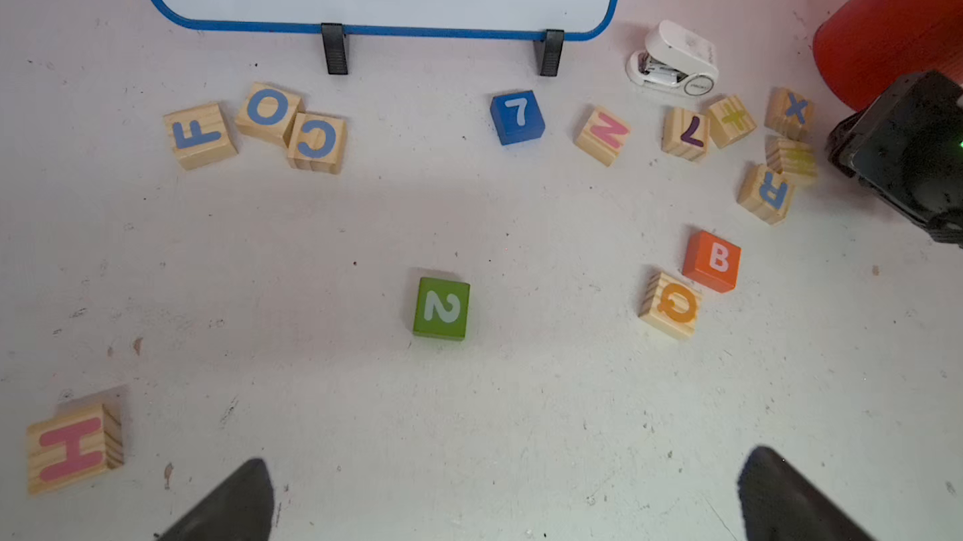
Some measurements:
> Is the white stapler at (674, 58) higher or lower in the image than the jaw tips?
The white stapler at (674, 58) is higher in the image.
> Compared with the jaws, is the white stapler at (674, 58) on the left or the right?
For the white stapler at (674, 58), it's right.
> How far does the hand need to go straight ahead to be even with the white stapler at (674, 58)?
Still 28.3 centimeters.
